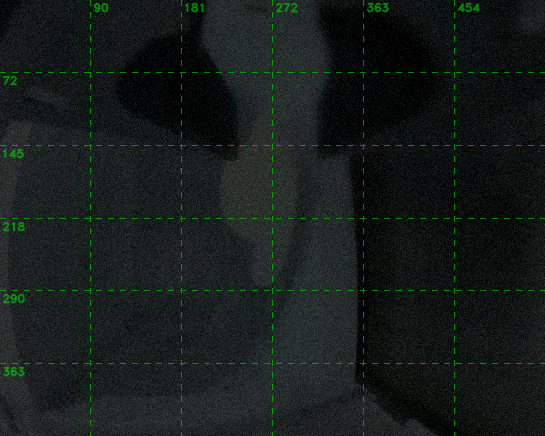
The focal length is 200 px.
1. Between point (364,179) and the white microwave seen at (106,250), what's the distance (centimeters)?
30.3 cm
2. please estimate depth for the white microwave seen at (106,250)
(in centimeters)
21.9 cm
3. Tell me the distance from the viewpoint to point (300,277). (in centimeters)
12.7 cm
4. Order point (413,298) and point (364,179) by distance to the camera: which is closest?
point (413,298)
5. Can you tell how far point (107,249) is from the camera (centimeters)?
22.3 cm
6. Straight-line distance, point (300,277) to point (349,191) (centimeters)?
6.5 cm
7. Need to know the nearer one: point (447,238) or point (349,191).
point (447,238)
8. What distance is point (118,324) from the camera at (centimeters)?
20.7 cm
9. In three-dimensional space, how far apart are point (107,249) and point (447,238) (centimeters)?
34.0 cm
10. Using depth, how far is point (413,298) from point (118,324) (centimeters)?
32.4 cm
